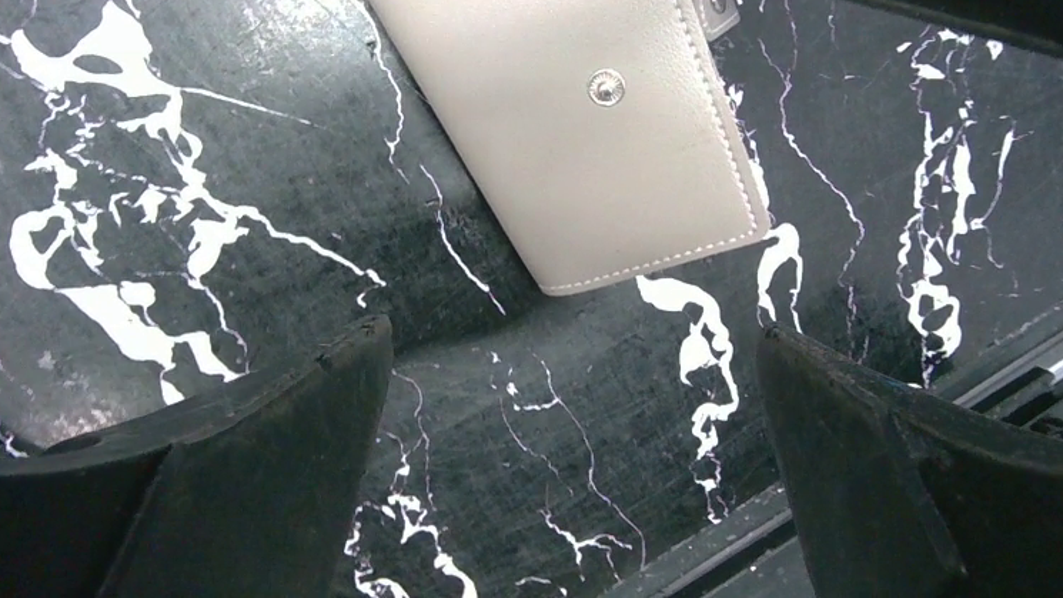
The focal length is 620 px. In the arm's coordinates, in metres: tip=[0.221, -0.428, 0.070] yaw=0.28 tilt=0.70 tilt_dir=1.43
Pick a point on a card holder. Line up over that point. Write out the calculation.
Card holder: at (531, 4)
Where the gripper would land: (519, 276)
Error right in the picture ≈ -0.004 m
Error up in the picture ≈ 0.076 m
Picture right, in the arm's axes = (cos(yaw), sin(yaw)) = (cos(0.28), sin(0.28)) = (0.961, 0.276)
Picture up, in the arm's axes = (-sin(yaw), cos(yaw)) = (-0.276, 0.961)
Move = error right × picture right + error up × picture up = -0.004 × (0.961, 0.276) + 0.076 × (-0.276, 0.961) = (-0.025, 0.072) m
New position = tip + move = (0.221, -0.428) + (-0.025, 0.072) = (0.196, -0.356) m
Length of the move = √((-0.025)² + 0.072²) = 0.076 m
Lined up already (within 0.02 m)? 0.076 ≥ 0.02, so no
